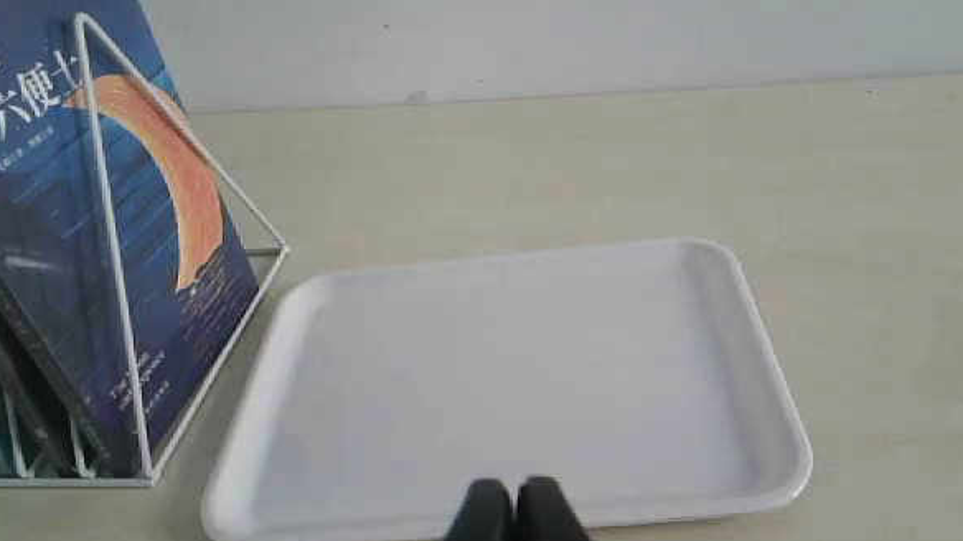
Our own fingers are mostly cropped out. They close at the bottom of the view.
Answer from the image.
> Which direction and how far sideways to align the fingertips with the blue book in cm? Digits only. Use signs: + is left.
19.5
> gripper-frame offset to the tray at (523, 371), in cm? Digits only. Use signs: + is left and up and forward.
[-0.5, -9.4, 27.2]
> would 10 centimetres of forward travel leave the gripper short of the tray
yes
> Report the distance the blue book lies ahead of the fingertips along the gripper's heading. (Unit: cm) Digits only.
23.7
